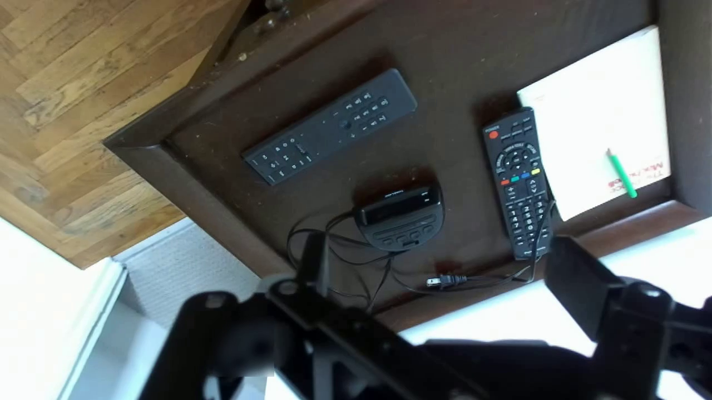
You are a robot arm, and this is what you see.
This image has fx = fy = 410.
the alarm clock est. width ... 9.0 cm.
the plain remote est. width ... 4.2 cm.
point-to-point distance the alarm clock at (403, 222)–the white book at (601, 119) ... 22.3 cm.
